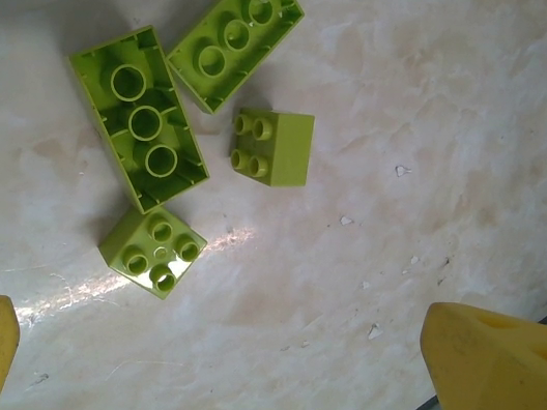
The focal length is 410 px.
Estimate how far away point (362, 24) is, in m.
0.218
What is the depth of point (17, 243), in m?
0.161
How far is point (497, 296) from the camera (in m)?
0.359
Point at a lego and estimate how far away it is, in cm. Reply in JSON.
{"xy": [252, 18], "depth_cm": 17.2}
